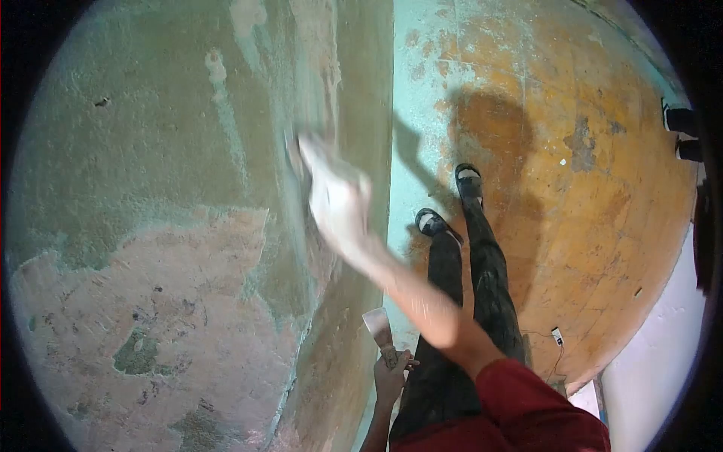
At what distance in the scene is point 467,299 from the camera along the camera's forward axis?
31.25 inches

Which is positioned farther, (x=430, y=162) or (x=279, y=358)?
(x=430, y=162)

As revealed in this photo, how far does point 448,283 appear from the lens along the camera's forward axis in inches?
32.42

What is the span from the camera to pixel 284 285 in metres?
0.264

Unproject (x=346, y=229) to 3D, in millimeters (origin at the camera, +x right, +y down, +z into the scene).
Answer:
(-14, -9, 264)

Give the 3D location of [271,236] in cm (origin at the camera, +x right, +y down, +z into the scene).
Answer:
(-9.0, -0.1, 22.7)

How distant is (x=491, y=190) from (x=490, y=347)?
0.845 metres

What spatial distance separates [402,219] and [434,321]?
0.836 meters

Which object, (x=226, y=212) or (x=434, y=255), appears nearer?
(x=226, y=212)

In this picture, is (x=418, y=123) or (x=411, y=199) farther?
(x=411, y=199)

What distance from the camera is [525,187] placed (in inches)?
33.37

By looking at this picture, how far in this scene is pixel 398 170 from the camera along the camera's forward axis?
1006mm

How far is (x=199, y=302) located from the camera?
137mm

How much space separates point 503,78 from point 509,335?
0.949m

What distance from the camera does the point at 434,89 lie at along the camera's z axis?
77.4 centimetres

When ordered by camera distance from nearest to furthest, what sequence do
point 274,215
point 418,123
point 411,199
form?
1. point 274,215
2. point 418,123
3. point 411,199

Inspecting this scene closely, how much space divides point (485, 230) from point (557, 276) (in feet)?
2.858

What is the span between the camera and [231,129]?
143mm

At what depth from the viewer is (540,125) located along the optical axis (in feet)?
2.219

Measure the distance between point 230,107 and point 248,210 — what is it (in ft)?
0.296

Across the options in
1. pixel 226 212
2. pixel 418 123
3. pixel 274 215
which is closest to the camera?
pixel 226 212

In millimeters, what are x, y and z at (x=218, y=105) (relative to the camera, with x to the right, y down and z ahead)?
(-101, -95, 123)

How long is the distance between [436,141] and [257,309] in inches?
36.78
